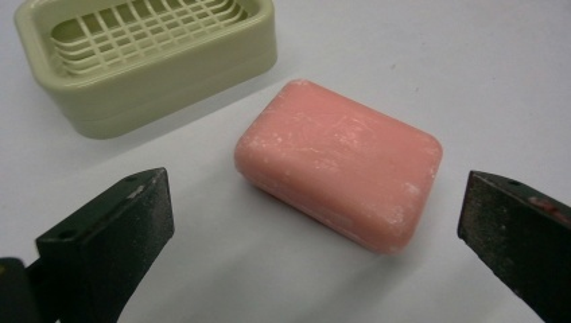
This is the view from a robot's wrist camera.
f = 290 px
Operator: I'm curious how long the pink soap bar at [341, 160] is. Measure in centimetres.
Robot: 7.4 cm.
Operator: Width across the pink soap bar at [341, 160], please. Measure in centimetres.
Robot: 5.2 cm.
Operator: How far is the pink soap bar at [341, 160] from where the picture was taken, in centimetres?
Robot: 11.3 cm.
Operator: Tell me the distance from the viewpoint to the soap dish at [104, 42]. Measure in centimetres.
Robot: 16.3 cm.
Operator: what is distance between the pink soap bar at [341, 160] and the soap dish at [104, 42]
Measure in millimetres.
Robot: 149 mm.
